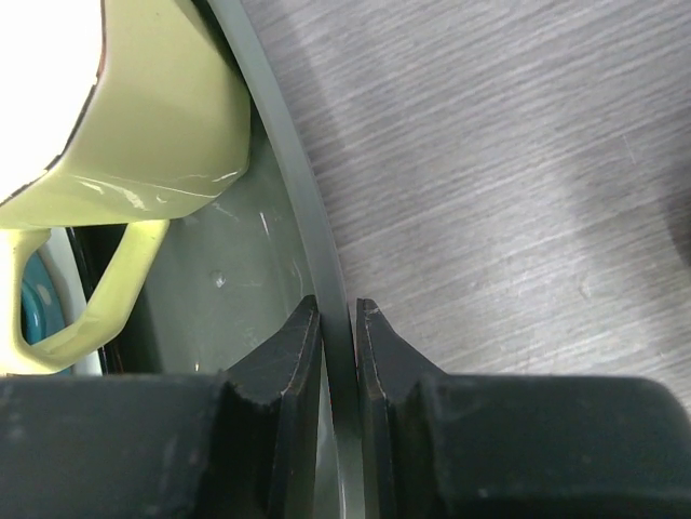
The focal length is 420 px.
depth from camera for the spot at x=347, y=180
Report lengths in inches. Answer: 7.2 inches from the camera.
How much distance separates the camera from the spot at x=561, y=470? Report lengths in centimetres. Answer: 3.0 centimetres, roughly.
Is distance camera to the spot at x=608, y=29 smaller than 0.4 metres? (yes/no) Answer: Yes
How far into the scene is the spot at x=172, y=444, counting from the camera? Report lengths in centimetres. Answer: Its depth is about 3.1 centimetres.
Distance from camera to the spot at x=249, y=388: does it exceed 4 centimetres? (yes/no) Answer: Yes
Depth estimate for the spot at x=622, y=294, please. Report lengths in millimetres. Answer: The camera is 173 millimetres from the spot at x=622, y=294.
